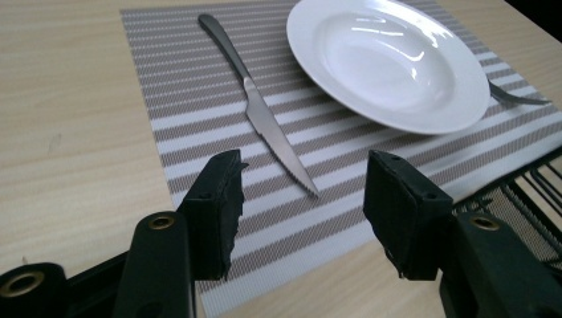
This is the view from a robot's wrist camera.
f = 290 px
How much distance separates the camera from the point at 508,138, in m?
Approximately 0.304 m.
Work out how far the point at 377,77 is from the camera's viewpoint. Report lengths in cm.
Somewhere near 30.2 cm.
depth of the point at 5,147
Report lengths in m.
It's 0.192 m away.
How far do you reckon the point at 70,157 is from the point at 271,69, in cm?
Roughly 18.4 cm.
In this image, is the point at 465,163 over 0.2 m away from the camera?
yes
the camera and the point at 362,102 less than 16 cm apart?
no
